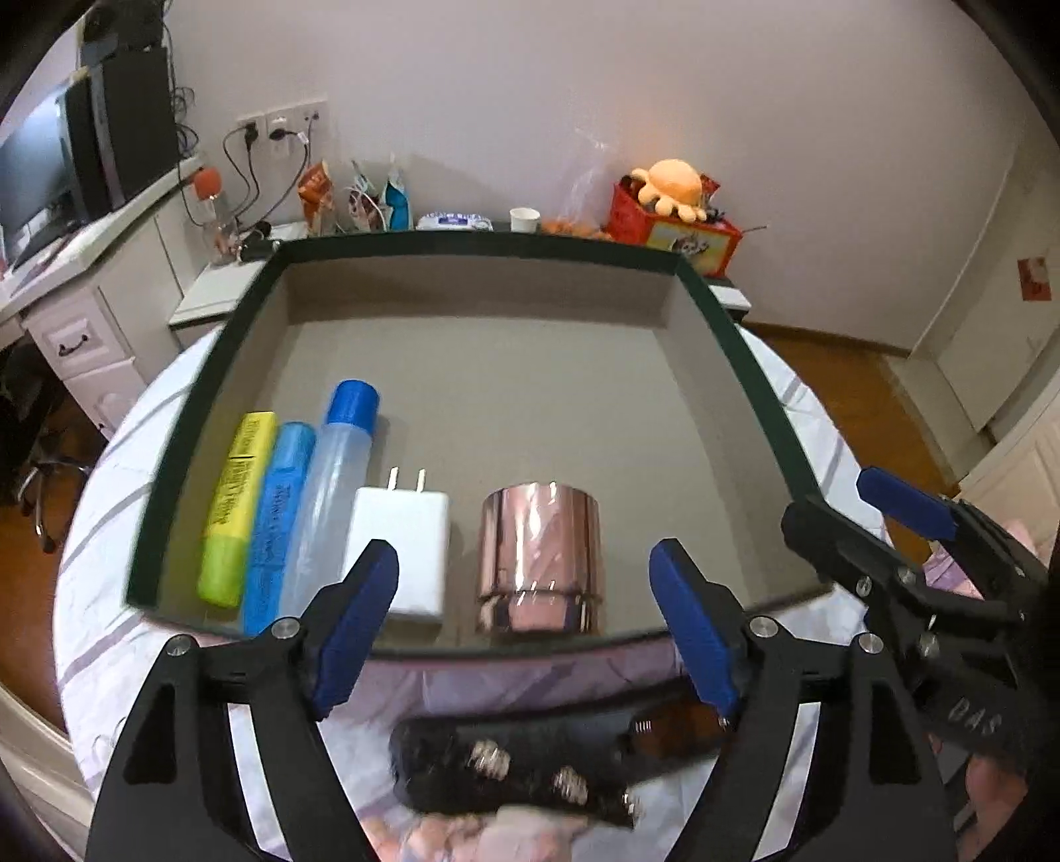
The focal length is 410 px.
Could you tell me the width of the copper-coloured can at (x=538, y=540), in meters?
About 0.041 m
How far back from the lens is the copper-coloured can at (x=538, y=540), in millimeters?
About 129 mm
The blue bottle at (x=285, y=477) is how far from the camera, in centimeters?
About 16.2 cm
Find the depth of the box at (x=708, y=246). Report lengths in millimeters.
About 934 mm
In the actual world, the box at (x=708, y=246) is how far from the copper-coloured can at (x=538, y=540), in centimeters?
About 109.4 cm
